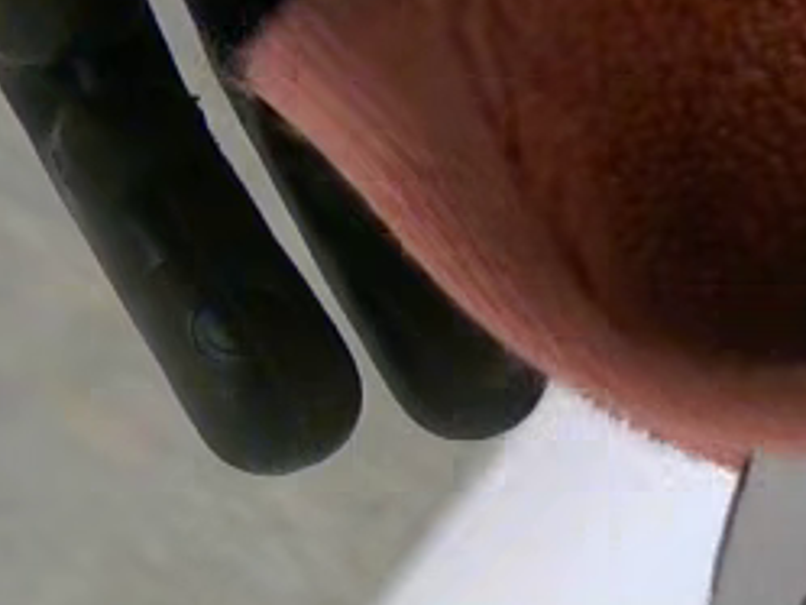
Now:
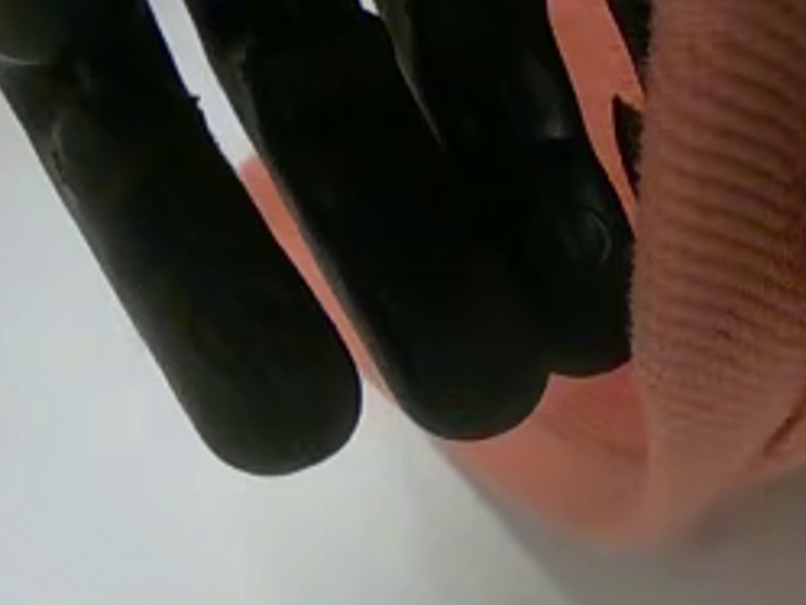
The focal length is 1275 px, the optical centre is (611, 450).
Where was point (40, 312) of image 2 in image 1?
out of view
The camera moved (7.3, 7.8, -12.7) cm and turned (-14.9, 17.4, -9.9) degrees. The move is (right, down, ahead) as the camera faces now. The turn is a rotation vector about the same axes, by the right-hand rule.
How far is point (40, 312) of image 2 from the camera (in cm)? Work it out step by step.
In image 1: out of view, so can't triangulate
Estimated depth ≈ 44.2 cm
